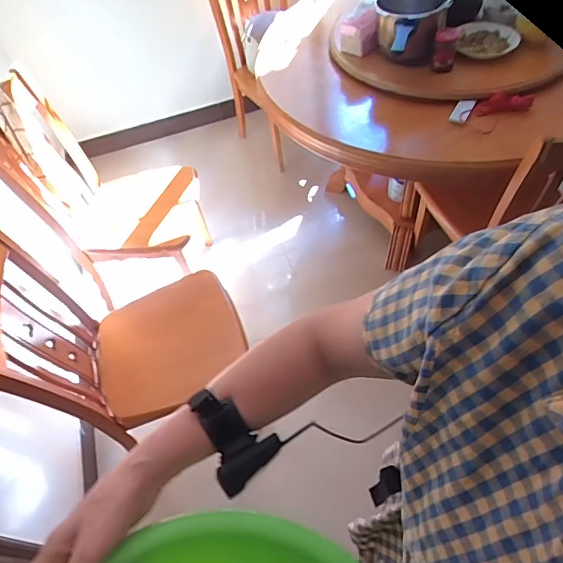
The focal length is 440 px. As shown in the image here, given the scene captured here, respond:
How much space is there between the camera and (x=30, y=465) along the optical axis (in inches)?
42.13

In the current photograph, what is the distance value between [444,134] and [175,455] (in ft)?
3.37

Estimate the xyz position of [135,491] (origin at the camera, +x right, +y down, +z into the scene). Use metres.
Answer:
(-0.130, 0.187, 0.391)

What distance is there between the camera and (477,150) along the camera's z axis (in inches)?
41.08

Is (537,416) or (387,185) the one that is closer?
(537,416)

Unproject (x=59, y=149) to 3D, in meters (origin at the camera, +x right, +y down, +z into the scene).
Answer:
(-0.736, -0.439, 1.457)

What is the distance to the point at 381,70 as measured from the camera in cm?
114.5

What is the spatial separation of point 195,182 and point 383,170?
2.451 ft

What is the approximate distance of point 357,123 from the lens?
126.8 centimetres

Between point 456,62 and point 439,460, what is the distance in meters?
1.15

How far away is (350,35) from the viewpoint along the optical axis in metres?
1.22

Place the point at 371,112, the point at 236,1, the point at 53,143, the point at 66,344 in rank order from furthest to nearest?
the point at 236,1 > the point at 53,143 > the point at 371,112 > the point at 66,344

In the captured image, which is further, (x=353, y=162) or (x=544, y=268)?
(x=353, y=162)

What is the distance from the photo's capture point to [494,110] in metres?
1.10

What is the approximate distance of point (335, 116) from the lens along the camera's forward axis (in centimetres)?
127.2

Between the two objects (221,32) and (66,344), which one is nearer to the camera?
(66,344)

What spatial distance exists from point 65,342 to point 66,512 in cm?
42.7

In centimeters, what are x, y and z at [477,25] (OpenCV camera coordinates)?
(53.8, -70.2, 120.5)

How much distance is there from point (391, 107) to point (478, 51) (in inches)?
11.19

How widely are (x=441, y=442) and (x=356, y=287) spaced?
4.896 ft

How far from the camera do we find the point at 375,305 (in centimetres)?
37.7

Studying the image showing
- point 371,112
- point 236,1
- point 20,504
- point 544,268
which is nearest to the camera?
point 544,268

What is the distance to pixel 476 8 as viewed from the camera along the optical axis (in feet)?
4.09
